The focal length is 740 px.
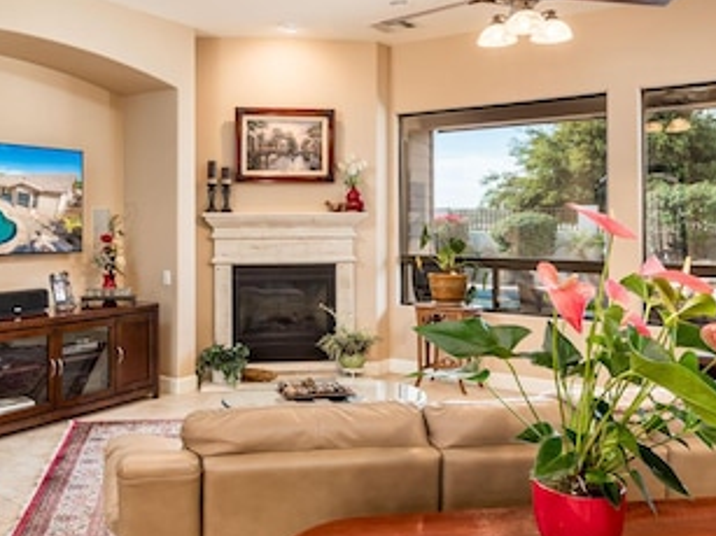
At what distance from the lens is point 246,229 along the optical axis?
21.4 ft

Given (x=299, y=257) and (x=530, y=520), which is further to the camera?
(x=299, y=257)

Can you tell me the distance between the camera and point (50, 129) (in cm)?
577

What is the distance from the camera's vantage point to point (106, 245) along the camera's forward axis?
5979 mm

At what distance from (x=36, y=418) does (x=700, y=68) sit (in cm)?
545

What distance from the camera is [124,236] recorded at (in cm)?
639

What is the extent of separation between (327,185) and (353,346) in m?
1.94

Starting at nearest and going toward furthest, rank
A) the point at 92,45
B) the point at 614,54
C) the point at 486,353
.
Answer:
the point at 486,353 < the point at 92,45 < the point at 614,54

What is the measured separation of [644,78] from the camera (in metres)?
6.17

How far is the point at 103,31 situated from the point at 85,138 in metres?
1.03

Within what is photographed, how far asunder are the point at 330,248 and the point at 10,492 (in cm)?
372

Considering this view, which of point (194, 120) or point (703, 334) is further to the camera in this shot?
point (194, 120)

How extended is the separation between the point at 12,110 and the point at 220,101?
1801mm

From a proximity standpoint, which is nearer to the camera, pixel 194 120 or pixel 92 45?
pixel 92 45

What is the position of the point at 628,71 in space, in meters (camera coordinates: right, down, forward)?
(2.07, -1.53, 6.23)

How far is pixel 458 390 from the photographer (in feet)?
20.8

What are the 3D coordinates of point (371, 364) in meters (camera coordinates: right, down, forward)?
(0.10, 0.92, 7.02)

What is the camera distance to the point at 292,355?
22.1 ft

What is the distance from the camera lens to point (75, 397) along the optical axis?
5.24 m

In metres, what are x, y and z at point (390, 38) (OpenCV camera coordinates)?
(0.26, -2.07, 6.96)

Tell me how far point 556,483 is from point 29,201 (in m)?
4.99

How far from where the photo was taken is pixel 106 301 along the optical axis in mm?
5800

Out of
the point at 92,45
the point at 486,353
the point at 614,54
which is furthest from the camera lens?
the point at 614,54
